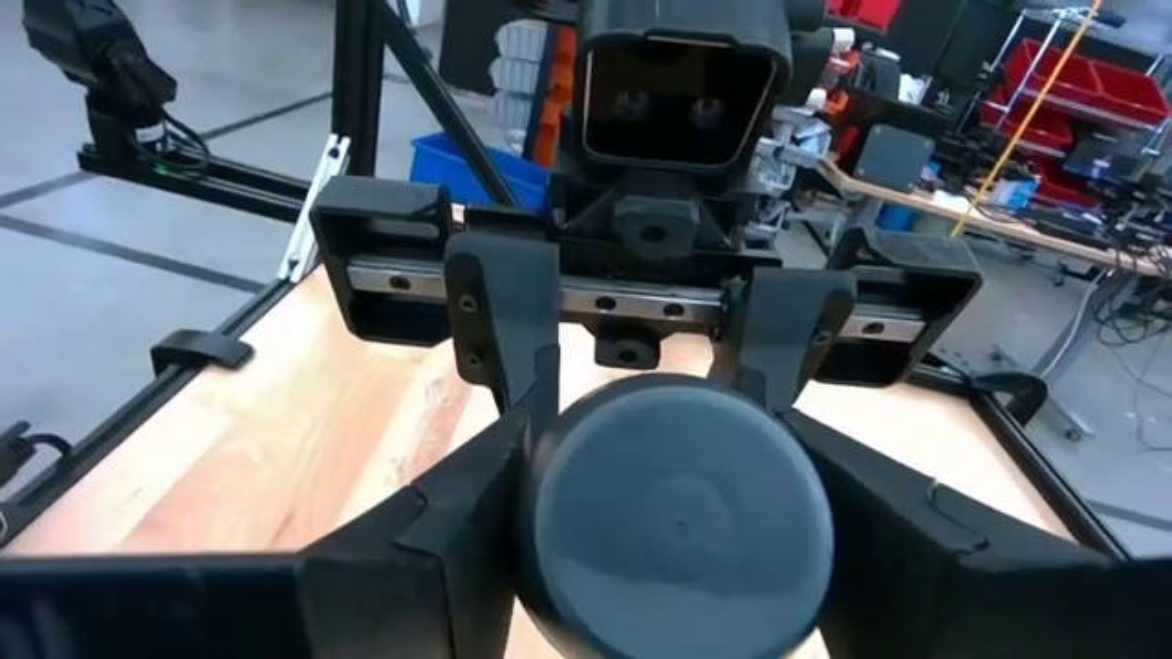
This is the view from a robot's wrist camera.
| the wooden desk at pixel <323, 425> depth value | 40.5 cm |
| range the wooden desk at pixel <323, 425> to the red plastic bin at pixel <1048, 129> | 537.5 cm |
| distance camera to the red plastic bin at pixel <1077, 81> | 403.3 cm |
